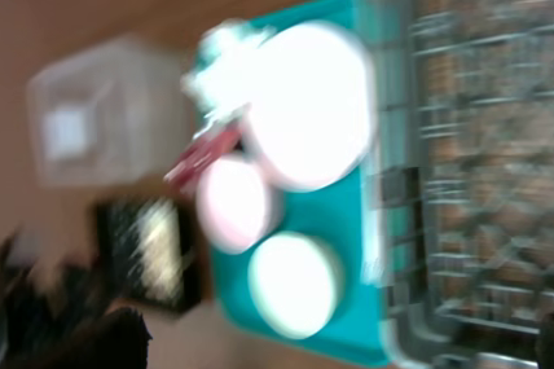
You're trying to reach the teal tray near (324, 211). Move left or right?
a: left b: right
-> a
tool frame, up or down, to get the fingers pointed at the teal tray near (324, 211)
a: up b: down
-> b
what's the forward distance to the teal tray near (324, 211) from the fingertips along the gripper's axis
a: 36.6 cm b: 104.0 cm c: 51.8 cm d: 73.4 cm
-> a
